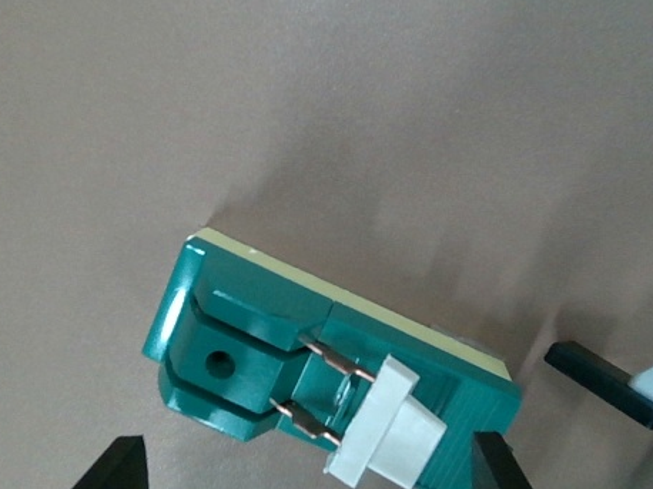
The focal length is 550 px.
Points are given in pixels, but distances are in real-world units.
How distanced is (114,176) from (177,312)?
5.8 cm

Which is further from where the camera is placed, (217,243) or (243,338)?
(217,243)

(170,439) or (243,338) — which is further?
(170,439)

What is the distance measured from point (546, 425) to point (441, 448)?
54 mm

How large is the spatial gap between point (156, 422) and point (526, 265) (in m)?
0.153

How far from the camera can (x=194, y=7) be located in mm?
185

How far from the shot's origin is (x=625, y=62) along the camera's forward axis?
0.567ft

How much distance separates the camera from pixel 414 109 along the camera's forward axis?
0.183 metres

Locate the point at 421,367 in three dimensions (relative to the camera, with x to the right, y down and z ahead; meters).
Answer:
(0.029, 0.038, 0.169)

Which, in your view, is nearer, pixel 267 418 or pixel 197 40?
pixel 267 418

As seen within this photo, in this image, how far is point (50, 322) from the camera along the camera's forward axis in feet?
0.706

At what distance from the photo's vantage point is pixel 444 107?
18.2cm

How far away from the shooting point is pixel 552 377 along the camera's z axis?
0.646 ft

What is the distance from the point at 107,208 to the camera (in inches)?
8.00

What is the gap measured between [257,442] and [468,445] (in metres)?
0.085

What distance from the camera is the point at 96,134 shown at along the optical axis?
198 mm

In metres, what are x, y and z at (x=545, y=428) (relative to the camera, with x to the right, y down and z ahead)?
(0.081, 0.068, 0.201)

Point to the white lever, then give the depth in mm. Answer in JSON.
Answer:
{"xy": [387, 434], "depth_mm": 157}
